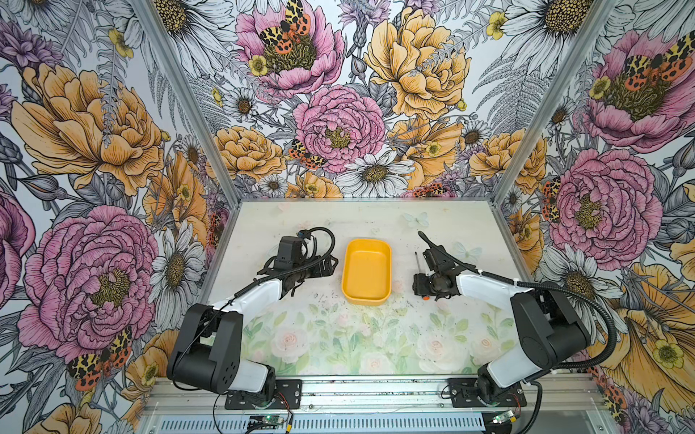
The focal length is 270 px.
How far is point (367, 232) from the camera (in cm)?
112.5
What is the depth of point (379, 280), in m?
0.968
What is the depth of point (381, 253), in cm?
104.4
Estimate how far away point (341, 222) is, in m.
1.165
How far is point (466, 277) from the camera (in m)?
0.645
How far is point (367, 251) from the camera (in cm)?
105.5
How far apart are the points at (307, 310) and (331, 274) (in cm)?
17.5
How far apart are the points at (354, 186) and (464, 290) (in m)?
0.712
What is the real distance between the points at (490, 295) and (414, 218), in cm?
62.1
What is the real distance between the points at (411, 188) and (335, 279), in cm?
55.0
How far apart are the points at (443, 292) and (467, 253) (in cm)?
27.2
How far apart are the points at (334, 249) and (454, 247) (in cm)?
56.2
